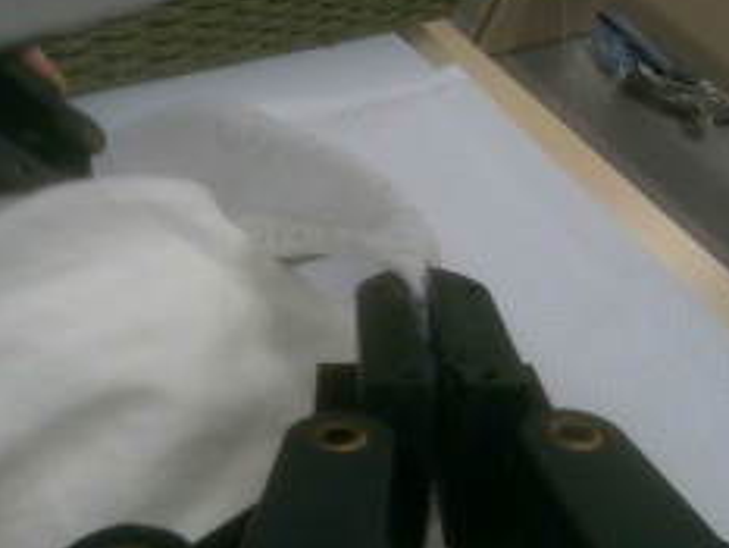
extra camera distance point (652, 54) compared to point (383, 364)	204.9 cm
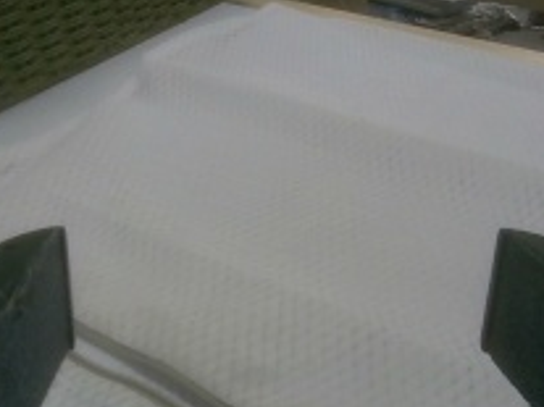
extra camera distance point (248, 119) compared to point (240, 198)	6.4 cm
